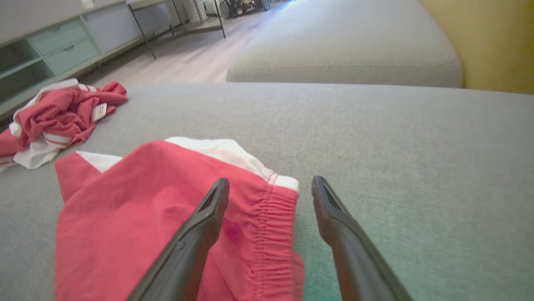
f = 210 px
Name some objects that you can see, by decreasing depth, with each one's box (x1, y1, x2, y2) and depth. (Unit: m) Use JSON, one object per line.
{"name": "grey drawer cabinet", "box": [82, 3, 140, 54], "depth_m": 1.870}
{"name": "grey drawer cabinet", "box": [45, 39, 98, 75], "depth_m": 1.598}
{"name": "grey drawer cabinet", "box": [29, 19, 86, 56], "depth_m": 1.485}
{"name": "grey sofa cushion", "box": [227, 0, 462, 87], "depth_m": 0.440}
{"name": "red and white cloth", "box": [0, 79, 128, 169], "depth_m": 0.298}
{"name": "grey sofa cushion", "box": [0, 84, 534, 301], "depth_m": 0.156}
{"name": "red and white cloth", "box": [55, 137, 304, 301], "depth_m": 0.146}

